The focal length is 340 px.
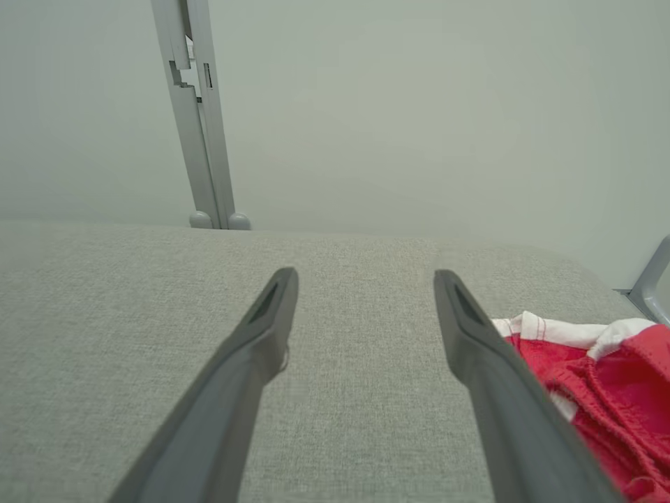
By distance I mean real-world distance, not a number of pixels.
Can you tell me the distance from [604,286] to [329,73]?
0.48 meters

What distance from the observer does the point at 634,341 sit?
0.631ft

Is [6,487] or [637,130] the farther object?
[637,130]

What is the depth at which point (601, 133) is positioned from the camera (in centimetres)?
59.6

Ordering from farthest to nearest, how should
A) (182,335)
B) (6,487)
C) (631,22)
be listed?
1. (631,22)
2. (182,335)
3. (6,487)

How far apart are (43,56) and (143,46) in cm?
16.3

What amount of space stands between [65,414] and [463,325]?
0.743 ft

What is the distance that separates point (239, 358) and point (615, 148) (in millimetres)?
795

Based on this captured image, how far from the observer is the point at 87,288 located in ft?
0.93

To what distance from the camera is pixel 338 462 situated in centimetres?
18.0

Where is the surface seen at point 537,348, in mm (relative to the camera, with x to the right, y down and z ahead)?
(144, 69, 237)

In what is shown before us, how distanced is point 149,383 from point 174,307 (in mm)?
69

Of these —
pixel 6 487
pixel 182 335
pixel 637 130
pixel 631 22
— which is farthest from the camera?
pixel 637 130

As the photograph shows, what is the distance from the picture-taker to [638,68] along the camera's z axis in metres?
0.54

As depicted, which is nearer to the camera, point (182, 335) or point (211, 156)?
point (182, 335)

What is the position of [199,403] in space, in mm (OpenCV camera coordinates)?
(-26, 29, 67)

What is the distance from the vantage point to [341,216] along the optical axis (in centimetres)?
68.5

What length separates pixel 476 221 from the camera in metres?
0.69

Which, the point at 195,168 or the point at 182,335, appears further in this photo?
the point at 195,168

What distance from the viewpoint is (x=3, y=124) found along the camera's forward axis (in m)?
0.59

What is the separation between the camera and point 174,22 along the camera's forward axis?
516 millimetres

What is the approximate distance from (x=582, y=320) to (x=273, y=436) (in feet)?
0.88

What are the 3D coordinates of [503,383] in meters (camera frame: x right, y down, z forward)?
(0.034, 0.027, 0.068)
